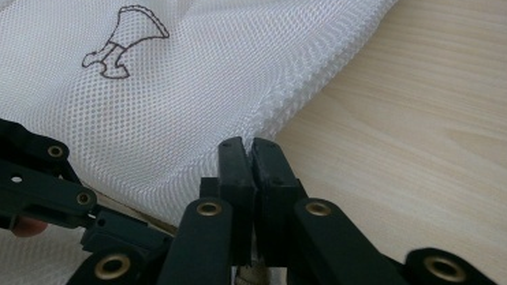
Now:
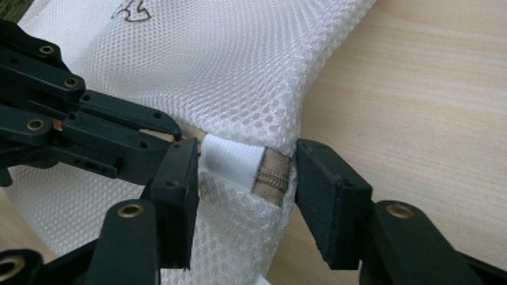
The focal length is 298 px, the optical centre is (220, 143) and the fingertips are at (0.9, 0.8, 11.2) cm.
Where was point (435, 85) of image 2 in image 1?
[385, 189]
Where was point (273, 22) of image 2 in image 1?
[251, 89]
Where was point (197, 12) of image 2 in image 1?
[178, 75]
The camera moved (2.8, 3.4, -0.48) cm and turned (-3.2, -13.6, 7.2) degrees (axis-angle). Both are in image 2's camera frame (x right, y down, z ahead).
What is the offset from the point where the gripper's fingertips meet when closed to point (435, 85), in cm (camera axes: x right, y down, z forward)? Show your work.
Match in image 1: (385, 189)
Lens distortion: small
Corrected for the turn = (385, 189) rotated by (3.2, 13.6, -7.2) degrees = (497, 149)
Shift in y = 149 − 85 = 64 px
Pixels from centre = 149 − 143 = 6 px
Depth = (focal length × move down − pixels from centre × move ahead) / shift = (298 × 3.4 − 6 × (-0.48)) / 64 = (1013.2 − (-2.88)) / 64 = 1016.08 / 64 = 15.9 cm
Right of the camera ≈ 11.7 cm
Down from the camera ≈ -3.2 cm
Offset = (right, down, depth) − fingertips = (11.7, -3.2, 15.9) − (0.9, 0.8, 11.2) = (10.8, -4.0, 4.7) cm
Would closing now pinch that exact spot? no
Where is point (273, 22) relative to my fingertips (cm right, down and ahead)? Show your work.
Match in image 1: (251, 89)
Lens distortion: small
Corrected for the turn = (251, 89) rotated by (3.2, 13.6, -7.2) degrees = (318, 60)
Shift in x = 318 − 273 = 45 px
Pixels from centre = 318 − 220 = 98 px
Depth = (focal length × move right − pixels from centre × move ahead) / shift = (298 × 2.8 − 98 × (-0.48)) / 45 = (834.4 − (-47.04)) / 45 = 881.44 / 45 = 19.6 cm
Right of the camera ≈ 3.6 cm
Down from the camera ≈ -8.1 cm
Offset = (right, down, depth) − fingertips = (3.6, -8.1, 19.6) − (0.9, 0.8, 11.2) = (2.7, -8.9, 8.4) cm
Would closing now pinch that exact spot? no
